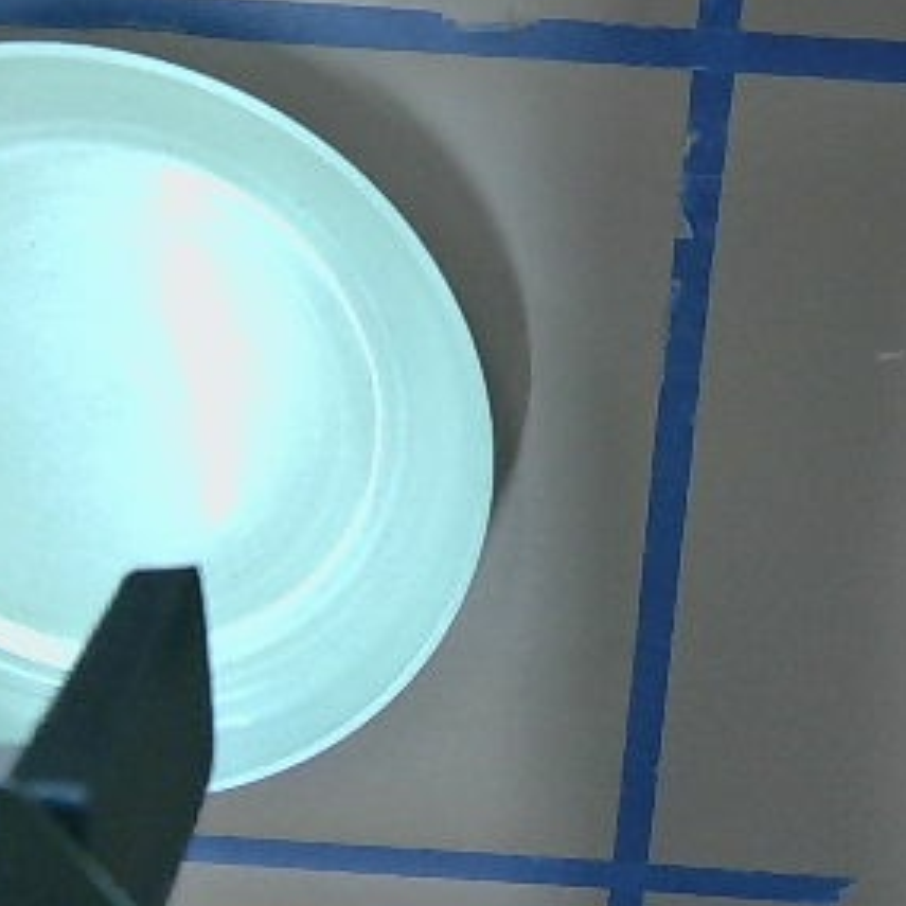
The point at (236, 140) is 1.5cm above the tabletop.
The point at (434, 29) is 0.0cm above the tabletop.
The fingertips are 20.1cm off the tabletop.
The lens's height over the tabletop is 33.9cm.
